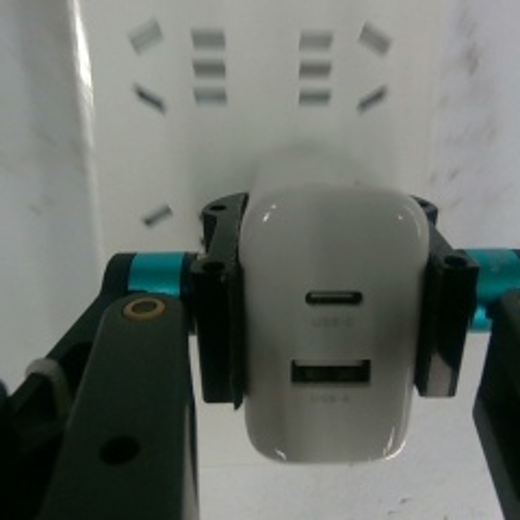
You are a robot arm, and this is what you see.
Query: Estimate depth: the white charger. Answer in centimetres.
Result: 8.2 centimeters
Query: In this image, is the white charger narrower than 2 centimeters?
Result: no
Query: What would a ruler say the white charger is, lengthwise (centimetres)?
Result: 7.1 centimeters
